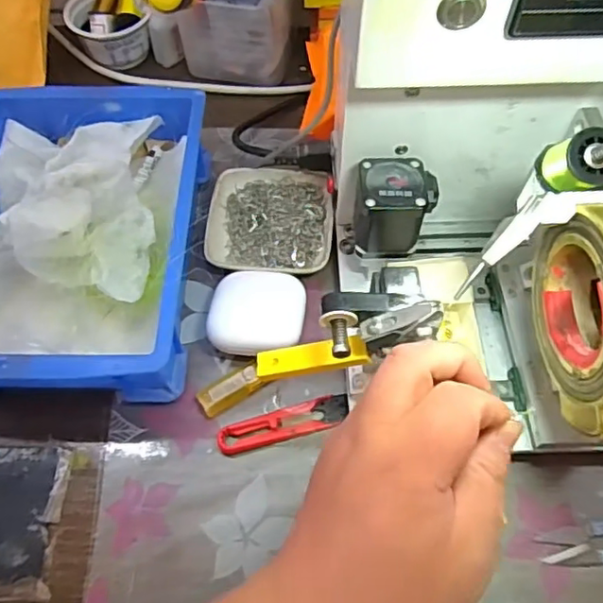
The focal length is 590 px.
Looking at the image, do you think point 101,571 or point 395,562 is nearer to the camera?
point 395,562

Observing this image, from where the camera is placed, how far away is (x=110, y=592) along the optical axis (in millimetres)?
369

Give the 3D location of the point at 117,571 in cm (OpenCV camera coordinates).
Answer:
(-11.1, 16.1, 37.4)

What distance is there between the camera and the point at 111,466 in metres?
0.404

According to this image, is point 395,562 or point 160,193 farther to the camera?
point 160,193

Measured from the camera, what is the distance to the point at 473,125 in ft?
1.217

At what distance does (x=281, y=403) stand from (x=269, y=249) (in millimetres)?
117

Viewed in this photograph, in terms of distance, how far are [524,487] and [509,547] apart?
39mm

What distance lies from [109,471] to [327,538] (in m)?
0.215

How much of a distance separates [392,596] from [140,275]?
10.84 inches

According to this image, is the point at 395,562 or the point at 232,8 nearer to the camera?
the point at 395,562

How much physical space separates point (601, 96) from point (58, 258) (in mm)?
362

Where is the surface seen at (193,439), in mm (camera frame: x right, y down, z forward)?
(-73, 92, 411)

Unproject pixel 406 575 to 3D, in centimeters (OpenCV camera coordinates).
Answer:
(3.8, 9.8, 22.9)

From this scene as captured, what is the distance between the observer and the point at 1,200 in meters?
0.452

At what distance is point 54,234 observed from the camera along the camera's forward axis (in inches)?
15.53

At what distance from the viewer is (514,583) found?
0.371 m

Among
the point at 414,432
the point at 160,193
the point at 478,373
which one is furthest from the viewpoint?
the point at 160,193

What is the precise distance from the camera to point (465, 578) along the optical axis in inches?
9.14

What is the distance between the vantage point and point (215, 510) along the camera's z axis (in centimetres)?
39.1

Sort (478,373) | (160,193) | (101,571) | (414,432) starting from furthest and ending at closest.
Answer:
(160,193) > (101,571) > (478,373) > (414,432)

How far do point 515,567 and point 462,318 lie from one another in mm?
153

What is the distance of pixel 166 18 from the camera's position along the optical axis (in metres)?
0.532
